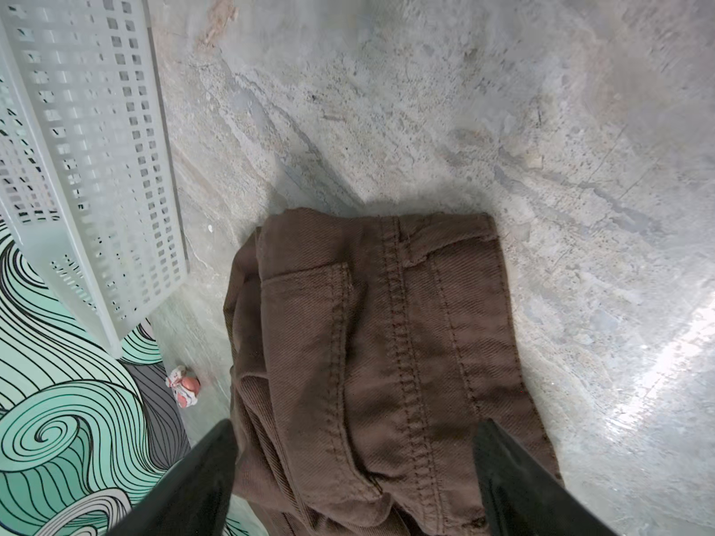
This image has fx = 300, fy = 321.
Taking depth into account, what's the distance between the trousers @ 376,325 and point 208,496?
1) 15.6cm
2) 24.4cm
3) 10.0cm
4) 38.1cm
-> 3
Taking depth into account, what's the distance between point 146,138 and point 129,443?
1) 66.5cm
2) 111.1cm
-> 1
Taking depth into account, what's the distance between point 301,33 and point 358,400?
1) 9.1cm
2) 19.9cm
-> 2
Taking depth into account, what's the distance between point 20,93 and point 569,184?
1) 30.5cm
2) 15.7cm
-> 1
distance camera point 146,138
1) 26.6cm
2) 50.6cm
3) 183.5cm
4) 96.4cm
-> 1
